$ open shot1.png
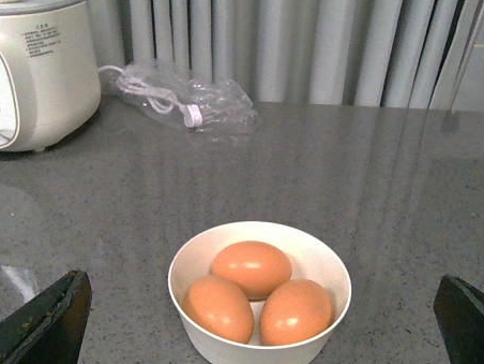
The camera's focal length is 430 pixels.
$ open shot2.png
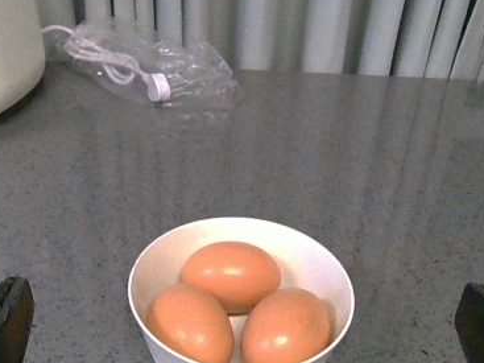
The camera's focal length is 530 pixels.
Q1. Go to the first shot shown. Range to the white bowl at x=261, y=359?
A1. Its depth is about 243 millimetres.

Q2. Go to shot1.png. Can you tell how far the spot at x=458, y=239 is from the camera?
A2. 404 millimetres from the camera.

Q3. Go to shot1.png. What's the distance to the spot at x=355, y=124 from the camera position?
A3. I'd estimate 657 millimetres.

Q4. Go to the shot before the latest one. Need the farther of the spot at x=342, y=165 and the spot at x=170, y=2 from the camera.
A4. The spot at x=170, y=2 is farther.

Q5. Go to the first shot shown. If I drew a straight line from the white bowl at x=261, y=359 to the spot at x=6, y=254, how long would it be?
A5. 248 millimetres

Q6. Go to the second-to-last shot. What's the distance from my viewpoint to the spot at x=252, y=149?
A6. I'd estimate 565 millimetres.

